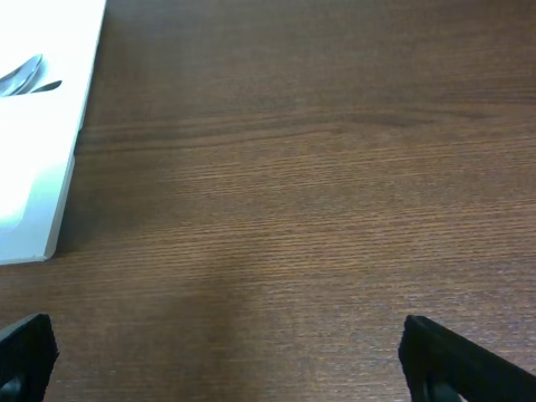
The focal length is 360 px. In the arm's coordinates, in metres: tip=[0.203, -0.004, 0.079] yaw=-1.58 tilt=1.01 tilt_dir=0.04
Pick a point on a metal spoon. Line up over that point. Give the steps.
Metal spoon: at (7, 87)
Spot straight below the gripper: (240, 377)
Error right in the image ~ -0.187 m
Error up in the image ~ 0.215 m
Image right, in the arm's axes = (cos(yaw), sin(yaw)) = (cos(-1.58), sin(-1.58)) = (-0.009, -1.000)
Image up, in the arm's axes = (-sin(yaw), cos(yaw)) = (1.000, -0.009)
Move = error right * image right + error up * image up = -0.187 * (-0.009, -1.000) + 0.215 * (1.000, -0.009) = (0.217, 0.185) m
Goal = tip + move = (0.203, -0.004) + (0.217, 0.185) = (0.420, 0.181) m
Distance to move = sqrt(0.217**2 + 0.185**2) = 0.285 m
Lined up already (within 0.02 m)? 0.285 >= 0.02, so no
